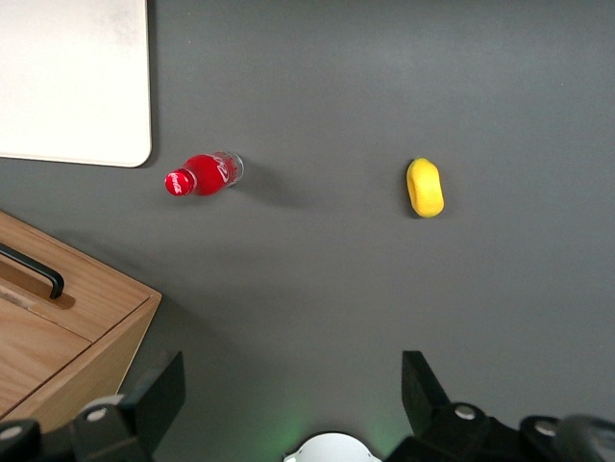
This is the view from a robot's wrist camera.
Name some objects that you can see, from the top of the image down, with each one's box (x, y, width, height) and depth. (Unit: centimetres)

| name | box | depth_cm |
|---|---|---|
| white rectangular board | [0, 0, 151, 167] | 53.6 |
| red soda bottle | [165, 152, 78, 44] | 42.4 |
| yellow computer mouse | [406, 158, 38, 60] | 50.6 |
| wooden drawer cabinet | [0, 212, 160, 219] | 43.0 |

